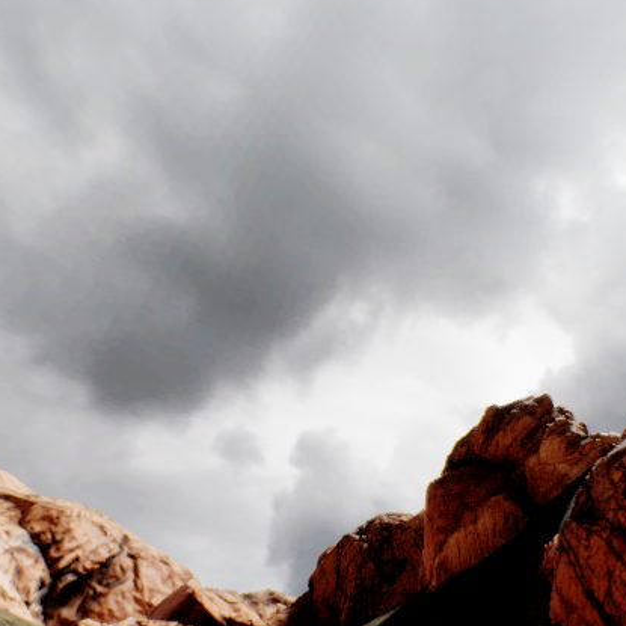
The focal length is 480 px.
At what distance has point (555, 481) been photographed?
69.4 feet

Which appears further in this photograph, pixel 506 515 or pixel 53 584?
pixel 53 584

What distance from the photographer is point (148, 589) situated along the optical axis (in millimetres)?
62327

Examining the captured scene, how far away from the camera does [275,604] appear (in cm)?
6718

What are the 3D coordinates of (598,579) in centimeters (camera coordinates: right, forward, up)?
(623, 932, -584)

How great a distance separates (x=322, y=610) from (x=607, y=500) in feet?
130

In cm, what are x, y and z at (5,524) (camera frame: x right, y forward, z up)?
(-3351, 5371, -2362)

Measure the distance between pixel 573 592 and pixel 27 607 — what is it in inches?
2314

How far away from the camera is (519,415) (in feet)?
83.5

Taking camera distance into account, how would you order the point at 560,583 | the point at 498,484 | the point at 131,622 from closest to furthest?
the point at 560,583
the point at 131,622
the point at 498,484

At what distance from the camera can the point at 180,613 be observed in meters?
21.5

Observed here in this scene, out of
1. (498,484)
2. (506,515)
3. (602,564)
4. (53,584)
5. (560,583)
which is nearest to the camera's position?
(602,564)

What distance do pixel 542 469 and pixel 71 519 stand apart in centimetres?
5727

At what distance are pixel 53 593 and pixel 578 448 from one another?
192 ft

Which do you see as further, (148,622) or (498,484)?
(498,484)

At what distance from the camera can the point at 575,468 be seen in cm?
2032

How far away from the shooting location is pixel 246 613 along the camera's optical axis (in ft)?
76.2

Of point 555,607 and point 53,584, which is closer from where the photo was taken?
point 555,607

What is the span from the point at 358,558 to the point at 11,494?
1737 inches

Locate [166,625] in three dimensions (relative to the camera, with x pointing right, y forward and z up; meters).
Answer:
(-6.19, 19.61, -13.39)

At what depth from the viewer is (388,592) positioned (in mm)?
37586

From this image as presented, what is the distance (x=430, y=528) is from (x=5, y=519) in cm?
5122

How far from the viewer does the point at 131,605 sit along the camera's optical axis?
59.6 metres
